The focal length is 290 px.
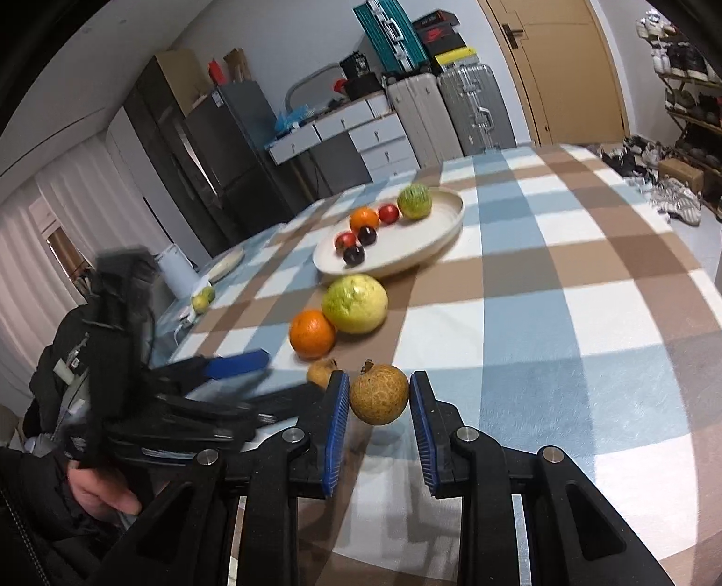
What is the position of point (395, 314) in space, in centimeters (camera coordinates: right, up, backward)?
(3.0, -1.8, -24.5)

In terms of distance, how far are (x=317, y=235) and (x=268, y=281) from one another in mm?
129

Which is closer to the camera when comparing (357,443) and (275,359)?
(357,443)

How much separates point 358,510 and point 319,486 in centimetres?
9.4

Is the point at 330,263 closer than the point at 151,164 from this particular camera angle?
Yes

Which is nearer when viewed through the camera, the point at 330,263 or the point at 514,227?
the point at 514,227

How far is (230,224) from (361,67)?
185.6 centimetres

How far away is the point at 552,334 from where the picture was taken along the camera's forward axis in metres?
0.157

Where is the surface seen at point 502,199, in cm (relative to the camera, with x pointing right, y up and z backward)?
(18.1, 12.5, -32.8)

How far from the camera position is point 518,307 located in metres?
0.188

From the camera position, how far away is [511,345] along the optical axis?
0.548ft

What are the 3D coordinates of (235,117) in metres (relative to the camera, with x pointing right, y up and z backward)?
(-0.961, 1.331, -1.723)

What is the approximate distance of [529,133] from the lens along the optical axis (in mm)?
1665

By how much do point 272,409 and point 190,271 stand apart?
1.211 metres

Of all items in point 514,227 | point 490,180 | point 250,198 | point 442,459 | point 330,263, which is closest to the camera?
point 442,459

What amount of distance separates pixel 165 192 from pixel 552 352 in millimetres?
3428

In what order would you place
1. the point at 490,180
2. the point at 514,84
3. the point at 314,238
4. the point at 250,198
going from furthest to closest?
the point at 250,198 > the point at 514,84 > the point at 314,238 > the point at 490,180

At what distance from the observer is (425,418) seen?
8.5 cm

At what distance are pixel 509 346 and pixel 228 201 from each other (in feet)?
8.873

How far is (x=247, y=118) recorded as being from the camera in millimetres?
1817

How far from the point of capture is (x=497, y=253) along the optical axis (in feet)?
0.811

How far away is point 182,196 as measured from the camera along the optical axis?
96.35 inches

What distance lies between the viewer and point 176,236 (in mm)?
2848
